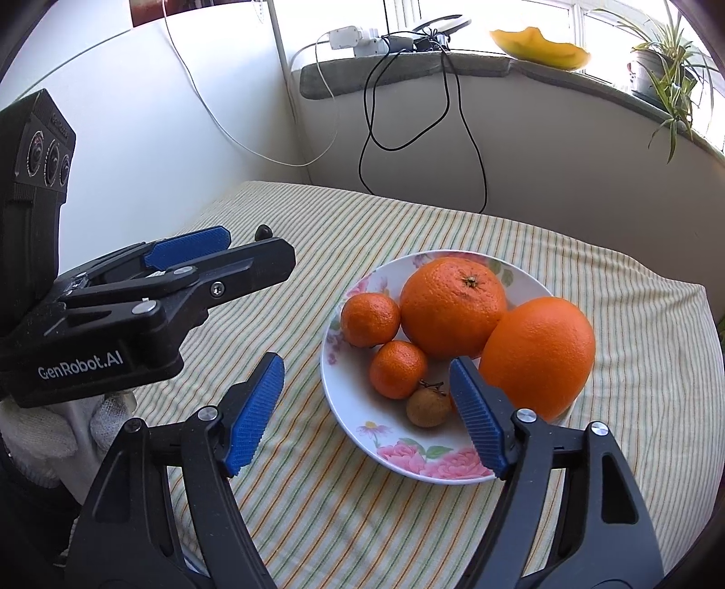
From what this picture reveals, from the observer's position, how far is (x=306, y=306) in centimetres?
25.2

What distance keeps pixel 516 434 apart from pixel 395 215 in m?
0.29

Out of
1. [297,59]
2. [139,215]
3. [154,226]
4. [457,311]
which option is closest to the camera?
[457,311]

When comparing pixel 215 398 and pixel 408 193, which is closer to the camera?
pixel 215 398

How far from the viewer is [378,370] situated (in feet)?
0.53

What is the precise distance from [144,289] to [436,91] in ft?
1.58

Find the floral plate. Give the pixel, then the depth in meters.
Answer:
(394, 458), 0.127 meters

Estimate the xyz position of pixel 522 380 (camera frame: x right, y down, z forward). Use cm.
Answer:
(7.5, 4.4, 11.1)

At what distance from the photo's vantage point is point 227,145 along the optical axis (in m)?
0.44

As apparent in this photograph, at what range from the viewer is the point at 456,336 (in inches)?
6.10

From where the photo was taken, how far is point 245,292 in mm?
99

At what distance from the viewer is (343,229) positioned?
0.32 m

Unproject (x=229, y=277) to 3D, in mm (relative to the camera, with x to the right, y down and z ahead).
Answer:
(-47, -3, 91)

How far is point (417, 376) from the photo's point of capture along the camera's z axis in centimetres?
15.6

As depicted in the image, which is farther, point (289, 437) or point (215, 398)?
point (215, 398)

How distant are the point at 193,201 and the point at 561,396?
55.5cm

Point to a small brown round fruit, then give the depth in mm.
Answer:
(427, 409), 147 mm

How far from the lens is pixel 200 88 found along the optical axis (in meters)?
0.34

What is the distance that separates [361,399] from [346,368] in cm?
2.4
